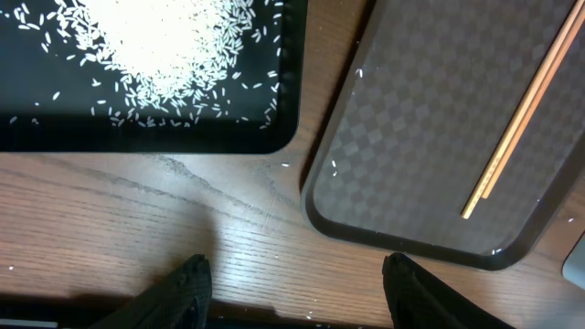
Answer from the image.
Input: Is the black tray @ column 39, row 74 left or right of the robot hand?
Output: Left
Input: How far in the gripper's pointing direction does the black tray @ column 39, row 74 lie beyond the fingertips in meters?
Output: 0.139m
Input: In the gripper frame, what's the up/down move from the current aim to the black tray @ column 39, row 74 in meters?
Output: 0.039m up
